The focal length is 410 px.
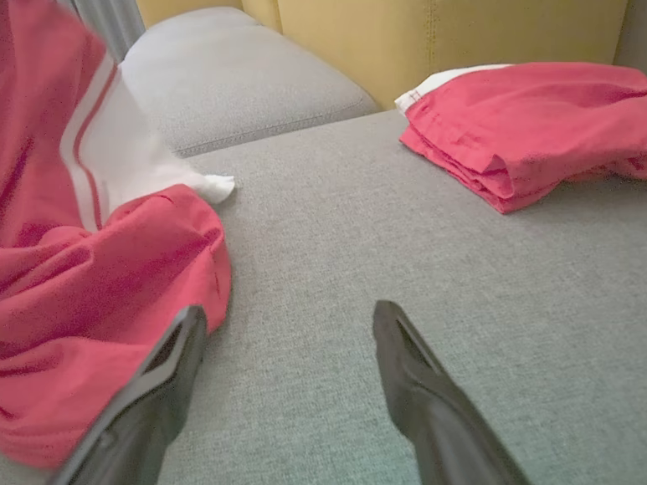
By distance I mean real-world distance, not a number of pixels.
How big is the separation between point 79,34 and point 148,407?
232 mm

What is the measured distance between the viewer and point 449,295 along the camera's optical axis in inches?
7.98

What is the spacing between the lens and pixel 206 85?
70.5cm

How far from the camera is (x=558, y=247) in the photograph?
0.224m

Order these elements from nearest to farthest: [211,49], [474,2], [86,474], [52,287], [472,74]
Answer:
[86,474] → [52,287] → [472,74] → [474,2] → [211,49]

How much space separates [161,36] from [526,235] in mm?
1782

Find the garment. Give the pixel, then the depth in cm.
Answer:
(24, 268), 16.7 cm

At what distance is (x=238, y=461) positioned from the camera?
0.147 metres

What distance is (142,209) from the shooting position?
0.192 meters

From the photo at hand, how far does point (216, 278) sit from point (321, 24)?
897mm

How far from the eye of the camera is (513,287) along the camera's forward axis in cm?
20.4

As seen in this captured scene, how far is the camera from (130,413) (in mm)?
69

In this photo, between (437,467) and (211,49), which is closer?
(437,467)

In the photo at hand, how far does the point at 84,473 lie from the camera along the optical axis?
56mm

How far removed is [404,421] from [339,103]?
596 millimetres

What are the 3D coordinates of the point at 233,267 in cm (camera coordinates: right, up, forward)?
(-5.2, -1.4, 23.3)

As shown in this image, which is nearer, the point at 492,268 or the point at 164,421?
the point at 164,421

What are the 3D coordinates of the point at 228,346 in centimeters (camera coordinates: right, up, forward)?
(-4.5, -4.9, 18.8)
